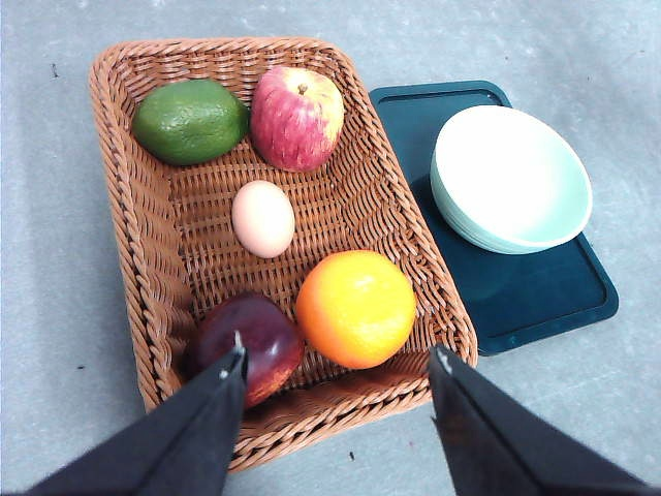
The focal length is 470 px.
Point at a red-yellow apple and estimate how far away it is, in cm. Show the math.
Pixel: (298, 116)
Edges: (290, 171), (303, 68)
Size in the image = sqrt((303 - 290)^2 + (171 - 68)^2) = 104 px
Physical size: about 7.7 cm
Depth = focal length * physical size / size in the image = 470 * 7.7 / 104 = 34.8 cm
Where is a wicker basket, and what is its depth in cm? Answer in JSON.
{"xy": [133, 216], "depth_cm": 28.4}
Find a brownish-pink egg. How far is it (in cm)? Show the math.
Pixel: (261, 216)
Edges: (263, 181), (263, 257)
Size in the image = 257 - 181 = 76 px
Physical size: about 5.5 cm
Depth = focal length * physical size / size in the image = 470 * 5.5 / 76 = 34.0 cm
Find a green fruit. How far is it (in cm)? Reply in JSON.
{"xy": [190, 120], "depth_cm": 32.7}
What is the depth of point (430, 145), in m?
0.457
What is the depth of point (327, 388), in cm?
30.3
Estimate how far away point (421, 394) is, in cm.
27.7
